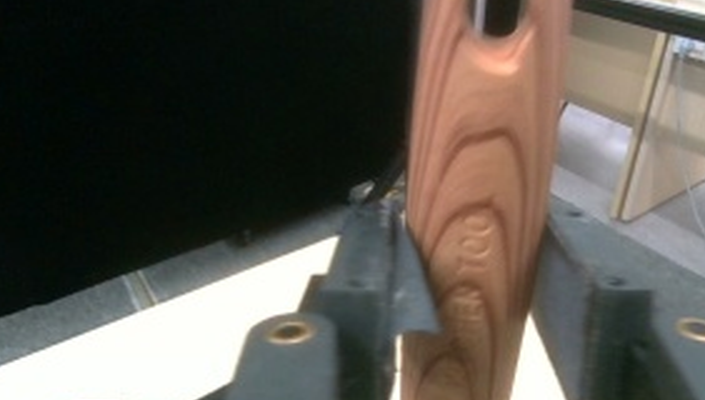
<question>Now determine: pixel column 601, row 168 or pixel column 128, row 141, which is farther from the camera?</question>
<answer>Probably pixel column 601, row 168.</answer>
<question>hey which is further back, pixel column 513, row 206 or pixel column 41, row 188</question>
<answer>Pixel column 41, row 188 is deeper.</answer>
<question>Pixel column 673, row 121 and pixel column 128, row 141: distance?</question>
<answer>It's about 1.487 m.</answer>
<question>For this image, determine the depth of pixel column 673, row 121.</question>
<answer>It's 1.562 m away.</answer>
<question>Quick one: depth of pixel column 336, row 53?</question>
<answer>It's roughly 1.152 m from the lens.</answer>
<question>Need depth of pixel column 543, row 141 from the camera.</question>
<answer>Depth: 0.083 m.</answer>
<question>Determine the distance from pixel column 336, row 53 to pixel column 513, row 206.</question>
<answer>Just about 1.111 m.</answer>
